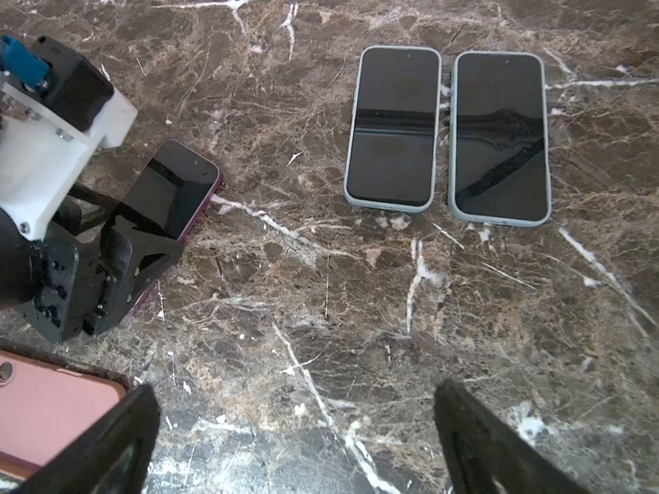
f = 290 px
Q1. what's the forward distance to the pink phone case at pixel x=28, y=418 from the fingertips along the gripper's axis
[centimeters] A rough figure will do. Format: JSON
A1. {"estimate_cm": 9}

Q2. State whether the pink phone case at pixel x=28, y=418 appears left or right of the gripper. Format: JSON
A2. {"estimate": "left"}

